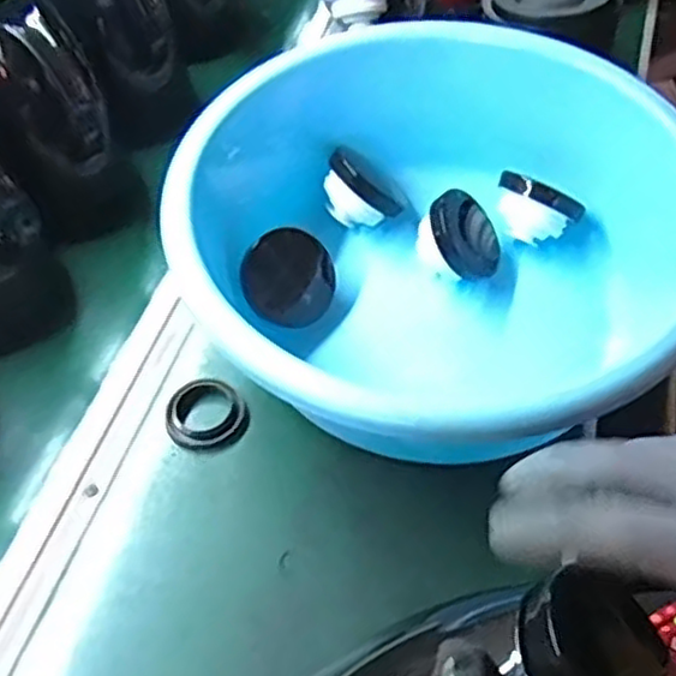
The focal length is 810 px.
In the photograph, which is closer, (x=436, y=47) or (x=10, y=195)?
(x=10, y=195)

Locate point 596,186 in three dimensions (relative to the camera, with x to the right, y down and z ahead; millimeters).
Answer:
(209, -122, 647)

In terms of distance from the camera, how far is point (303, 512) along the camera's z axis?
0.577 metres

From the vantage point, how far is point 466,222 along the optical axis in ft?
2.230

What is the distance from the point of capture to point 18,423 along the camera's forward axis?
0.660 meters

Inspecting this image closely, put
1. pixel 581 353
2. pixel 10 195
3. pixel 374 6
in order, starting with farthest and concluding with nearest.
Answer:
1. pixel 374 6
2. pixel 581 353
3. pixel 10 195

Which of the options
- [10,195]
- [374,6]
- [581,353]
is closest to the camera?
[10,195]

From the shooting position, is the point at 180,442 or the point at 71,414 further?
the point at 71,414

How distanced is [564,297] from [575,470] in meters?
0.375

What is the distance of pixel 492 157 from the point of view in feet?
2.232

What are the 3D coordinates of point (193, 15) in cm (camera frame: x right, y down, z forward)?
(-15.0, -34.0, 88.8)

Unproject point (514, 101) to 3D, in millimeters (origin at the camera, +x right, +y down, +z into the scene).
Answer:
(142, -188, 646)

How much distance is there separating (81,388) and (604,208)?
1.496 ft

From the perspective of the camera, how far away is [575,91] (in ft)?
2.042

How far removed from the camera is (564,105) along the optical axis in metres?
0.630

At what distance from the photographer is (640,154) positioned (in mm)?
610

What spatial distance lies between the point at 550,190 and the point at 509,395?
0.581 feet

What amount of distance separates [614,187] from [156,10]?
1.320 ft

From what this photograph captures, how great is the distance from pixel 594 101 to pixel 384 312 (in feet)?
0.760

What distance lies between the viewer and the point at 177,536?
0.571m

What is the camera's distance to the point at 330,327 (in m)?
0.667

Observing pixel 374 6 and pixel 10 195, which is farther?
pixel 374 6

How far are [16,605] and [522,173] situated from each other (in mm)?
497
